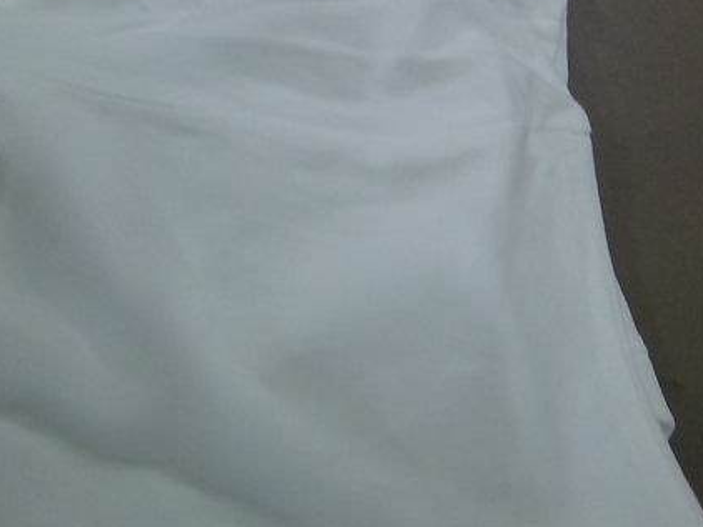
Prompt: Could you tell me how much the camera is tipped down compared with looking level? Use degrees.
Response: Roughly 76°.

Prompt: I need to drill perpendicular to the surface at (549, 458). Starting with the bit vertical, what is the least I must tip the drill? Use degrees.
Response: Roughly 7°.

